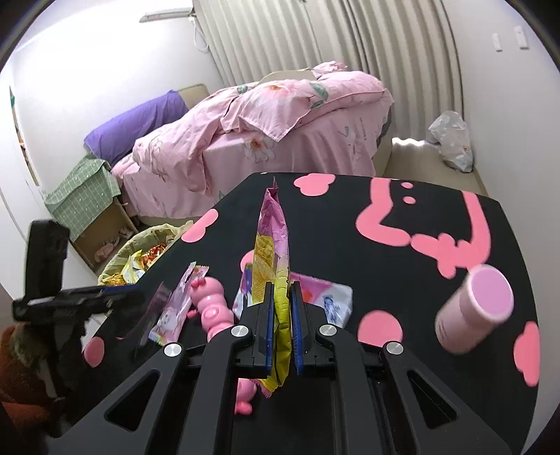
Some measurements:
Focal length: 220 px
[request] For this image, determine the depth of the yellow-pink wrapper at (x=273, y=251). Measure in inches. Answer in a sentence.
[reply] Looking through the camera, the yellow-pink wrapper at (x=273, y=251) is about 4.8 inches away.
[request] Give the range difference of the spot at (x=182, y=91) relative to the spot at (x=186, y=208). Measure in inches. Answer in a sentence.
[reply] In this image, the spot at (x=182, y=91) is behind the spot at (x=186, y=208) by roughly 37.5 inches.
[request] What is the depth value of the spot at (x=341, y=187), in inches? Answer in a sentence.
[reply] From where the picture was taken, the spot at (x=341, y=187) is about 14.0 inches away.
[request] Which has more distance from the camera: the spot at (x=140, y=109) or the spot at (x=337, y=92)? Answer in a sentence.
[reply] For the spot at (x=337, y=92) versus the spot at (x=140, y=109), the deeper object is the spot at (x=140, y=109).
